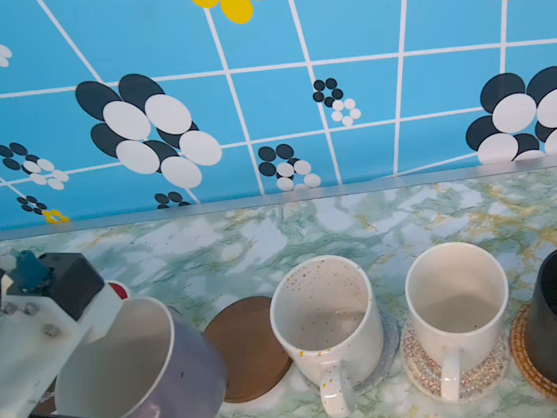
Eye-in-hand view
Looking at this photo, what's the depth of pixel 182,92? 0.558 m
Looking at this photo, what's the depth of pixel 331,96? 0.524 m
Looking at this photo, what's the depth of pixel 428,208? 0.505 m
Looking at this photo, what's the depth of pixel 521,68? 0.453 m
